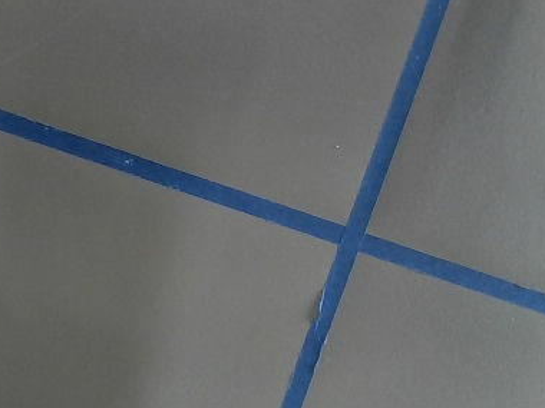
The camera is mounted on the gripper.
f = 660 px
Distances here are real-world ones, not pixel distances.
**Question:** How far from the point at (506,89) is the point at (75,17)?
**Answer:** The point at (506,89) lies at a distance from the point at (75,17) of about 0.213 m.

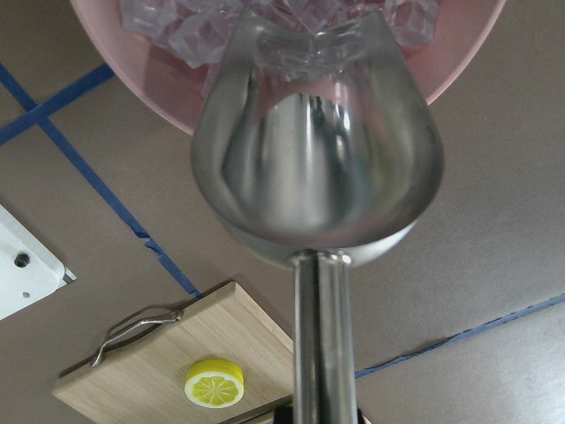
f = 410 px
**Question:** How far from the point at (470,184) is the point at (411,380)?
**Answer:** The point at (470,184) lies at a distance from the point at (411,380) of about 0.255 m.

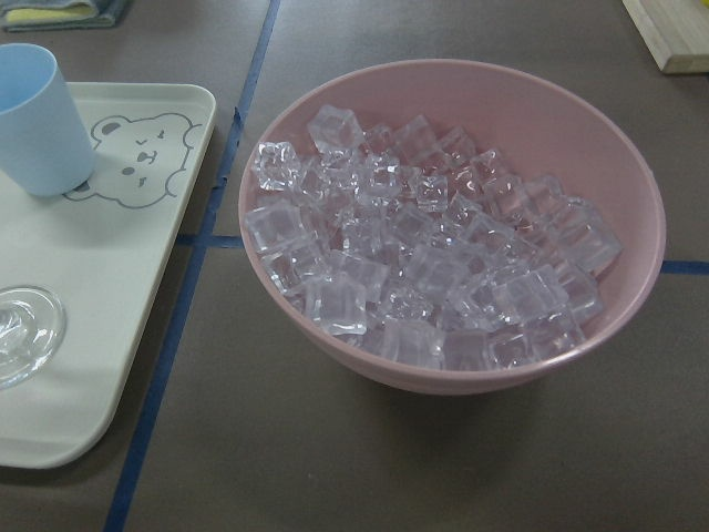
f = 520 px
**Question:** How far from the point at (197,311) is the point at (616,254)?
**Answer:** The point at (197,311) lies at a distance from the point at (616,254) of about 0.241 m.

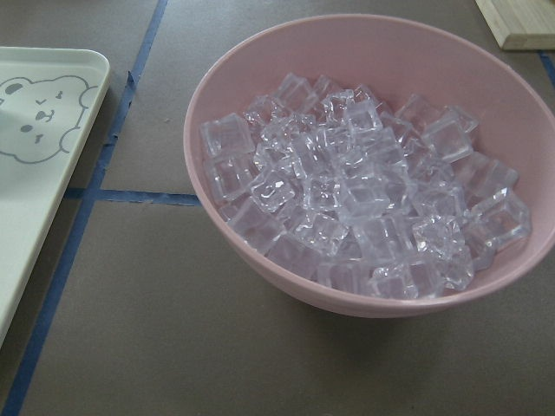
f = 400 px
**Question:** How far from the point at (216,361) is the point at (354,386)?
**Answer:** The point at (216,361) lies at a distance from the point at (354,386) of about 0.082 m.

